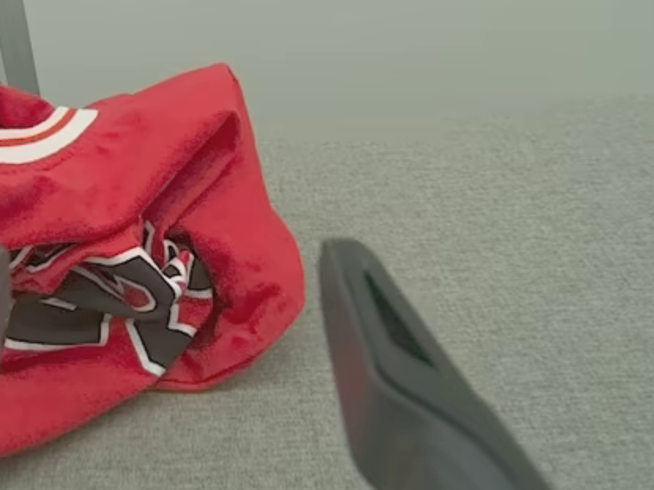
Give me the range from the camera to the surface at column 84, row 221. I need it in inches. The camera is 9.0 inches from the surface at column 84, row 221.
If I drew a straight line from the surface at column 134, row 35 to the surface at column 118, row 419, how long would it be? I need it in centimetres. My estimate is 53.5 centimetres.
